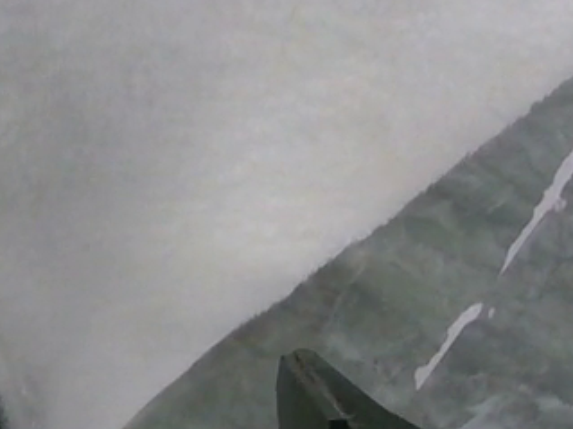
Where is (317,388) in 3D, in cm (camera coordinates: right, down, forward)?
(0.4, 2.6, 11.6)

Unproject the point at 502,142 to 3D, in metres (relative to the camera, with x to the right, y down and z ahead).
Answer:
(0.063, -0.021, 0.246)

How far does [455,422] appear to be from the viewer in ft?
0.72

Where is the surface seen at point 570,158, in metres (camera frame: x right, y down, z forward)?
(0.083, -0.016, 0.247)

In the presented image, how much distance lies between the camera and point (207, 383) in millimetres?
214

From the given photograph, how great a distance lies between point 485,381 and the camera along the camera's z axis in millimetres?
224

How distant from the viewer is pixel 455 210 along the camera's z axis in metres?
0.24

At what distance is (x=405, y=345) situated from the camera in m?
0.22

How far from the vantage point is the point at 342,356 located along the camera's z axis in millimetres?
221

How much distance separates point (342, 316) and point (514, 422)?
55 millimetres

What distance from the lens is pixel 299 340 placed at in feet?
0.72

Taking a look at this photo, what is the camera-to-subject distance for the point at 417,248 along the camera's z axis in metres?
0.23

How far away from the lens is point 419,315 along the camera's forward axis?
227 mm
